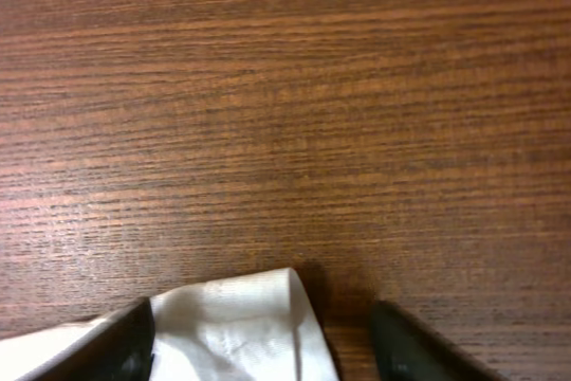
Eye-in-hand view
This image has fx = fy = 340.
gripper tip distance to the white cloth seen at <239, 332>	1.4 cm.
